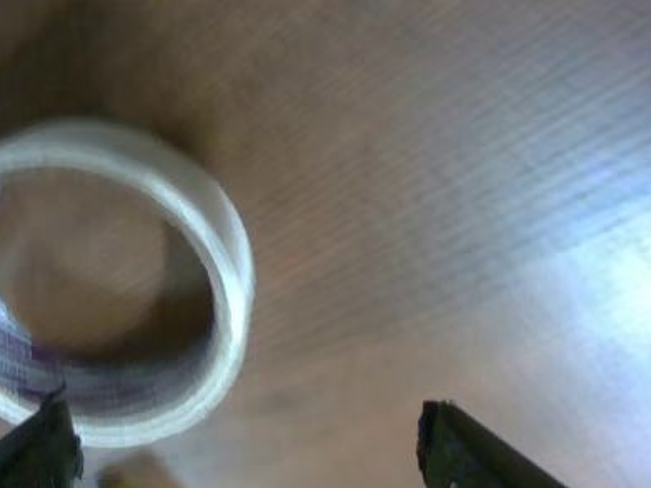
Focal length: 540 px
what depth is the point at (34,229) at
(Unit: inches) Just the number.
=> 5.8
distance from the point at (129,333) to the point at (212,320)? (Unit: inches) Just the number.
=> 1.1
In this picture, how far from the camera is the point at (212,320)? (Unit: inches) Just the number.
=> 6.5
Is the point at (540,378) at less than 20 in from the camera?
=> yes
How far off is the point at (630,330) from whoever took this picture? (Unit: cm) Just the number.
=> 17.3
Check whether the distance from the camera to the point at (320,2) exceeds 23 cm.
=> no
